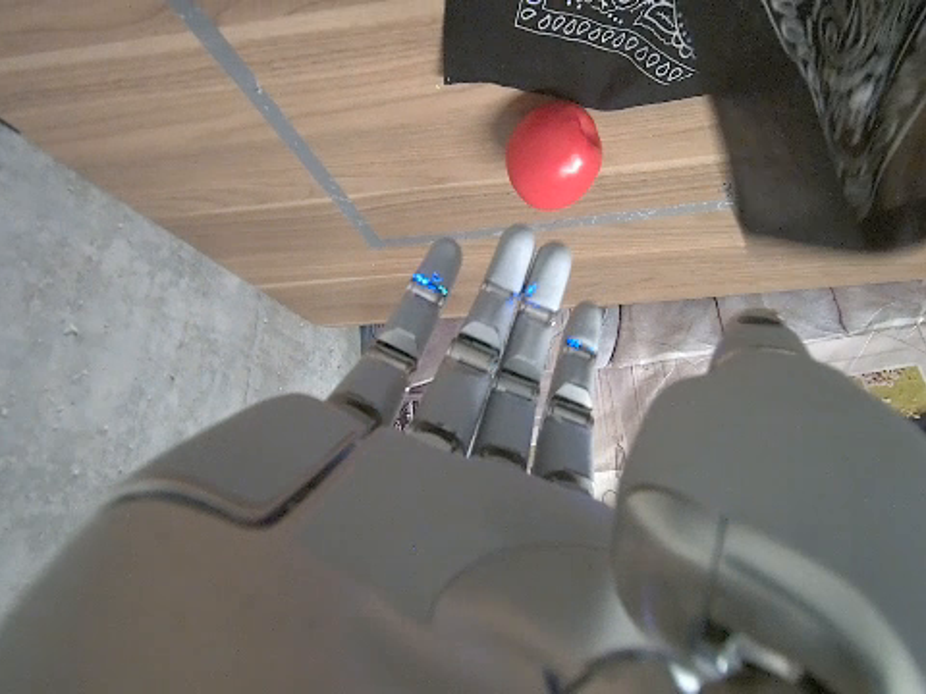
Prompt: Looking at the red ball, how wide is it? Reply in plain English.
Response: Around 7.9 cm, I'd say.

Prompt: How far is the red ball from me, looking through this camera? Reply in plain English.
Response: About 33.3 cm from the camera.

